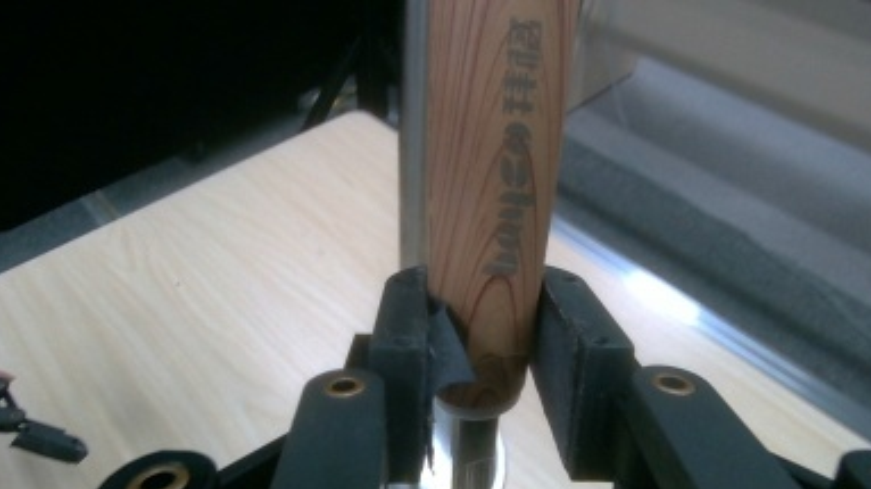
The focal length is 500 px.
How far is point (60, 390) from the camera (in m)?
0.414
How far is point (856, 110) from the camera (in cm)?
106.3
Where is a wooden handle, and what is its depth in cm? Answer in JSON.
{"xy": [501, 39], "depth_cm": 7.7}
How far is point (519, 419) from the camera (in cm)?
41.1
